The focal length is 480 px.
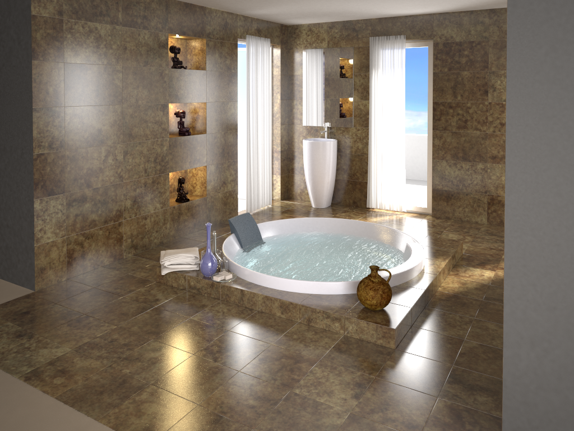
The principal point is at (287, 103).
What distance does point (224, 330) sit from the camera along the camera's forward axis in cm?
315

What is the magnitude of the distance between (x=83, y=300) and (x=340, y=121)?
392 centimetres

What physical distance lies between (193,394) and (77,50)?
280 centimetres

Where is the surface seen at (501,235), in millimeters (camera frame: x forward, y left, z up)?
(5200, -2308, -1416)

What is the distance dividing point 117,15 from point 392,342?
3.45 meters

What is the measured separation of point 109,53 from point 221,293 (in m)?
2.28

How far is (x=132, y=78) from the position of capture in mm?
4557

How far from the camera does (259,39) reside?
629cm

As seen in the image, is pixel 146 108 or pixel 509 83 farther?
pixel 146 108

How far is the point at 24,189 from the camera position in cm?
381

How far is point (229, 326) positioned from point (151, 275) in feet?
3.87

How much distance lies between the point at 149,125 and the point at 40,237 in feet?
4.57

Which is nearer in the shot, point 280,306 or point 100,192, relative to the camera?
point 280,306

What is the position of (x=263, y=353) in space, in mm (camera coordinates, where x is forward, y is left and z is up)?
(2874, 138, -1477)

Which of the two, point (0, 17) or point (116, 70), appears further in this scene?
point (116, 70)

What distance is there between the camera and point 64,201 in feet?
13.0

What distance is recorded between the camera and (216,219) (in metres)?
5.64

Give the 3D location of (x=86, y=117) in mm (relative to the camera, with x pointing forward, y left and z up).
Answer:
(4136, 1711, -111)

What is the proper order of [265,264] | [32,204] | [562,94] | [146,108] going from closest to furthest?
[562,94] → [32,204] → [265,264] → [146,108]

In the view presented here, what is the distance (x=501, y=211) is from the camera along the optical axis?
556 centimetres

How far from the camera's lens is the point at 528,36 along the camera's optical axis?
1957 millimetres

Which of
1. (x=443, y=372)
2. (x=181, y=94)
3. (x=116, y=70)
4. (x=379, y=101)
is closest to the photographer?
(x=443, y=372)

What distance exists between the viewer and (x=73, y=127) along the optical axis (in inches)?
159
